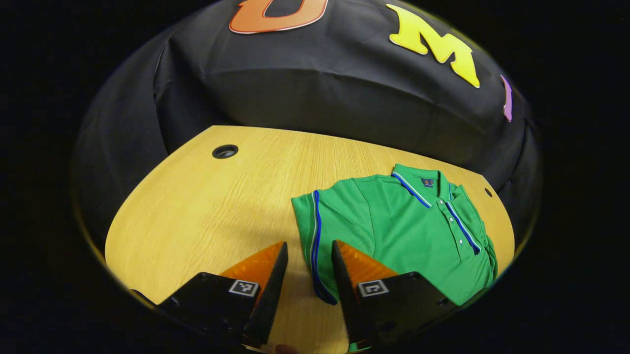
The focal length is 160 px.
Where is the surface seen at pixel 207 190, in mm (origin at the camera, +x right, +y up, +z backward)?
(-150, -17, -186)

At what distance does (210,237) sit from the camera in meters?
0.133

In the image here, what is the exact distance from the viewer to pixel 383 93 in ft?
0.962

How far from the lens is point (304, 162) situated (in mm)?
276

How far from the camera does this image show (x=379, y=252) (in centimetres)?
14.6

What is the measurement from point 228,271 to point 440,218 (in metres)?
0.298

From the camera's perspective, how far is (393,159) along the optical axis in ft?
1.115

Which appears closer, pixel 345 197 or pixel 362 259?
pixel 362 259

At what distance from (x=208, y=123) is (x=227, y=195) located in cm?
33.9

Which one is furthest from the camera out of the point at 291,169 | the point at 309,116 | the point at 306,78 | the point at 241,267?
the point at 309,116

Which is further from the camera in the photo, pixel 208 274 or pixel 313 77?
pixel 313 77

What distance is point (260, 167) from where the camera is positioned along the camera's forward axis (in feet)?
0.807

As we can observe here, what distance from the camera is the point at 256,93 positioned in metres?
0.309

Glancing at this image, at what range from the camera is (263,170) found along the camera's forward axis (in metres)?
0.241

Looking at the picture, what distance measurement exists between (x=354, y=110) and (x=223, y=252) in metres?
0.392

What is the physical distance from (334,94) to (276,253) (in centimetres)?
36.1

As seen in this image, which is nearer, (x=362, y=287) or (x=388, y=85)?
(x=362, y=287)

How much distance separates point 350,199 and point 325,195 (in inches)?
1.37

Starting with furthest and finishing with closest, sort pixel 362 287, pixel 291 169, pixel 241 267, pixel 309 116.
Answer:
1. pixel 309 116
2. pixel 291 169
3. pixel 241 267
4. pixel 362 287

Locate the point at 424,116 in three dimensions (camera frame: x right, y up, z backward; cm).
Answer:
(29.9, 19.4, -31.2)

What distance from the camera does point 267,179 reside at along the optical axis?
0.226 metres

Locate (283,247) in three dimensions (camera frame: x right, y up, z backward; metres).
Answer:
(-0.027, -0.069, -0.128)

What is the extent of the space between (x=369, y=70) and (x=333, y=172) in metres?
0.286
